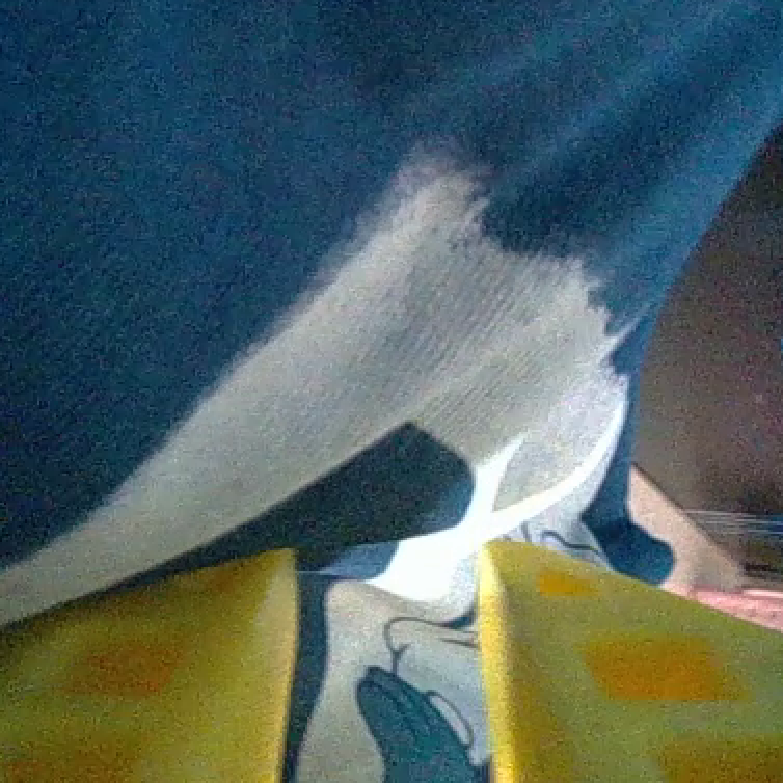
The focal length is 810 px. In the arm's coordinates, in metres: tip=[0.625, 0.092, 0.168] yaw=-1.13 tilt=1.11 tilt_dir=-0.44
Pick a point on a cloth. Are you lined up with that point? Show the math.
Cloth: pixel (256, 196)
Spot straight below the gripper: (377, 579)
Error right in the image ≈ -0.032 m
Error up in the image ≈ 0.038 m
Image right, in the arm's axes = (cos(yaw), sin(yaw)) = (cos(-1.13), sin(-1.13)) = (0.427, -0.904)
Image up, in the arm's axes = (-sin(yaw), cos(yaw)) = (0.904, 0.427)
Move = error right × image right + error up × image up = -0.032 × (0.427, -0.904) + 0.038 × (0.904, 0.427) = (0.021, 0.045) m
Goal = tip + move = (0.625, 0.092) + (0.021, 0.045) = (0.646, 0.137) m
Length of the move = √(0.021² + 0.045²) = 0.050 m
Lined up (within 0.02 m)? 0.050 ≥ 0.02, so no
